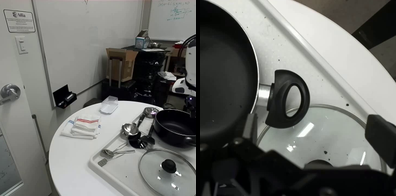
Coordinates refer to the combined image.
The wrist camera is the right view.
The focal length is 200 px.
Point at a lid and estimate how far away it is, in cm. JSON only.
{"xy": [332, 130], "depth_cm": 37.9}
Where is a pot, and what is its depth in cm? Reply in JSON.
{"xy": [202, 81], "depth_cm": 40.0}
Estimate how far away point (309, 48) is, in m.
0.381
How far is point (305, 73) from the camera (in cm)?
39.4
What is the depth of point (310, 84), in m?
0.390
